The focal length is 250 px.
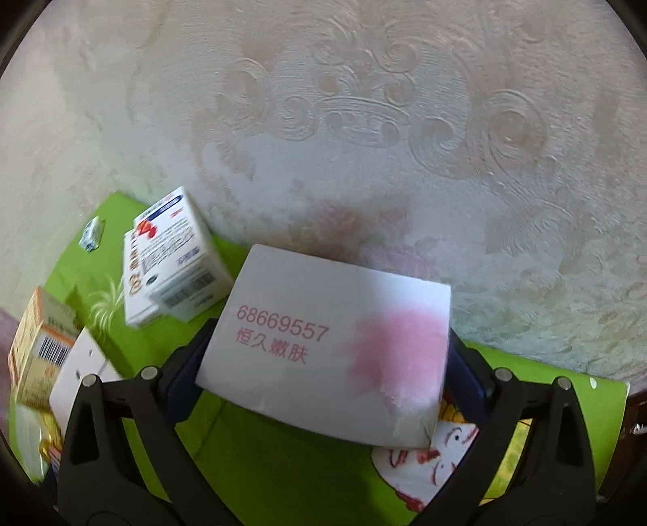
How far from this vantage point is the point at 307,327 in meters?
0.08

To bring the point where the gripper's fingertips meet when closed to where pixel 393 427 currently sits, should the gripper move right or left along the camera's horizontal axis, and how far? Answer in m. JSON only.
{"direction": "right", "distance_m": 0.021}

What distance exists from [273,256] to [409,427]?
0.259 ft

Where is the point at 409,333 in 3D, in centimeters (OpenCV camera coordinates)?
(2.9, 2.6, 7.9)

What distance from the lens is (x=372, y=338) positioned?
0.08m

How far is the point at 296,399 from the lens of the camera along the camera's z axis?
0.228 feet

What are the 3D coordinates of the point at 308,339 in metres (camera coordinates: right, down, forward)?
(-0.005, 0.028, 0.079)

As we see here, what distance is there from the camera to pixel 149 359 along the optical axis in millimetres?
126

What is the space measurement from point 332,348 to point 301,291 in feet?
0.07

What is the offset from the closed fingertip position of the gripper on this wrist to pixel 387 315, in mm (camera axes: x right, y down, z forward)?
(21, -16, -47)

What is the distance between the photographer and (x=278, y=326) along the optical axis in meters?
0.08

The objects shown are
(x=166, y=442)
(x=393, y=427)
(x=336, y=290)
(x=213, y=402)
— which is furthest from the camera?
(x=213, y=402)

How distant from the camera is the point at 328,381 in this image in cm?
7.2

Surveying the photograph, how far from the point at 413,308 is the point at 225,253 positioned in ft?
0.45

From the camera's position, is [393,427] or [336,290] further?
[336,290]

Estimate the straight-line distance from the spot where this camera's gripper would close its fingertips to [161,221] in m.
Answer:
0.13

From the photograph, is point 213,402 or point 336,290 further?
point 213,402

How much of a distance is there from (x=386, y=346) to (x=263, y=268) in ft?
0.17

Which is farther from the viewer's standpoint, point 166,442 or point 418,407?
point 418,407

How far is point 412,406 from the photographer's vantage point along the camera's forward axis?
0.07 meters

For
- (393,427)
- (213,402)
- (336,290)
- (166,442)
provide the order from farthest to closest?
(213,402), (336,290), (393,427), (166,442)

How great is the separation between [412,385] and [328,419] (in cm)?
2.9

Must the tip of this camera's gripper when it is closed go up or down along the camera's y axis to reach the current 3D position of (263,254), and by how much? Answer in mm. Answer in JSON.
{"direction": "up", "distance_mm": 37}

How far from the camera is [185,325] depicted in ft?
0.47

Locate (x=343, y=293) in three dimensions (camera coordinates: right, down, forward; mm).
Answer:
(7, 13, 87)

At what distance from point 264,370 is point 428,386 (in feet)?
0.18

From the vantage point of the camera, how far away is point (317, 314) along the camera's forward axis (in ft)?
0.27
